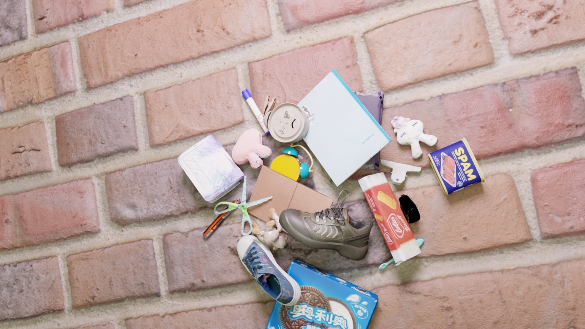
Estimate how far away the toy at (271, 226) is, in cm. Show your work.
Opposite edges: (253, 222), (276, 250)
True span across the line of sight ≈ 9.4 cm
Span in the image = √((276 − 253)² + (250 − 222)²) = 36 px
Focal length ≈ 420 px
Depth = focal length × true span ÷ span in the image = 420 × 9.4 ÷ 36 = 109.7 cm
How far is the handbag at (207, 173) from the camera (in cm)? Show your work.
Opposite edges: (193, 145), (227, 193)
True span across the line of sight ≈ 16.4 cm
Span in the image = √((227 − 193)² + (193 − 145)²) = 59 px
Depth = focal length × true span ÷ span in the image = 420 × 16.4 ÷ 59 = 116.7 cm
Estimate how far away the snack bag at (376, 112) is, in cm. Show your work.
Opposite edges: (369, 94), (370, 169)
True span across the line of sight ≈ 19.2 cm
Span in the image = √((370 − 369)² + (169 − 94)²) = 75 px
Depth = focal length × true span ÷ span in the image = 420 × 19.2 ÷ 75 = 107.5 cm
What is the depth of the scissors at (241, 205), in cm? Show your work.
Opposite edges: (272, 196), (241, 235)
True span across the line of sight ≈ 13.4 cm
Span in the image = √((272 − 241)² + (235 − 196)²) = 50 px
Depth = focal length × true span ÷ span in the image = 420 × 13.4 ÷ 50 = 112.6 cm
